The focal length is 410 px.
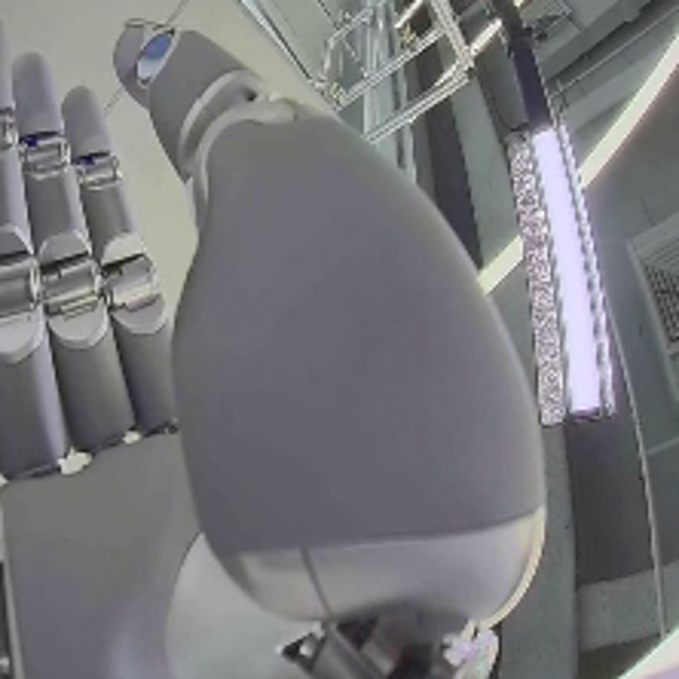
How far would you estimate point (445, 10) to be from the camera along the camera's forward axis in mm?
1043

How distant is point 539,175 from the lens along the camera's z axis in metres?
0.59

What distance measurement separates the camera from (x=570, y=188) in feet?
1.86

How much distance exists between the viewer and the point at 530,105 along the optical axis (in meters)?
0.59

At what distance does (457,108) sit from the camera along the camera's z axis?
7.824 feet
